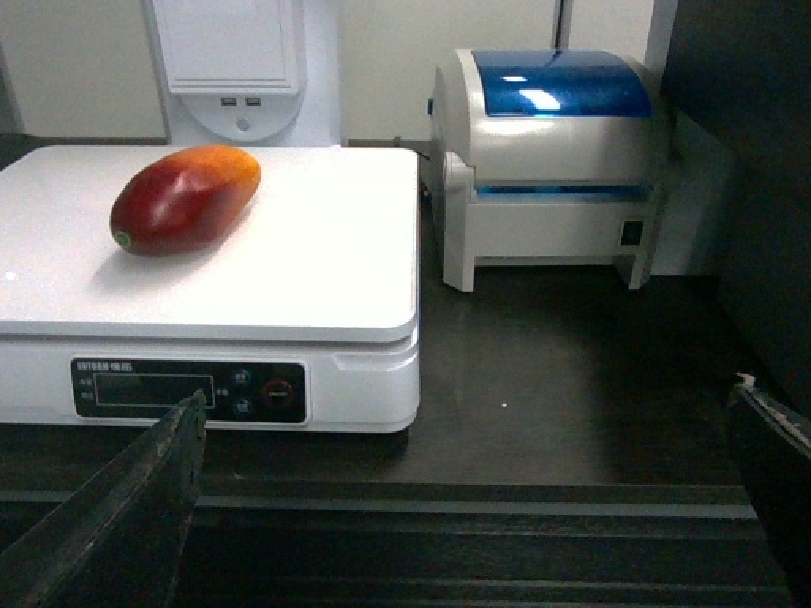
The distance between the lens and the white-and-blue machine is 48.1 cm.
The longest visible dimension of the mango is 9.9 cm.
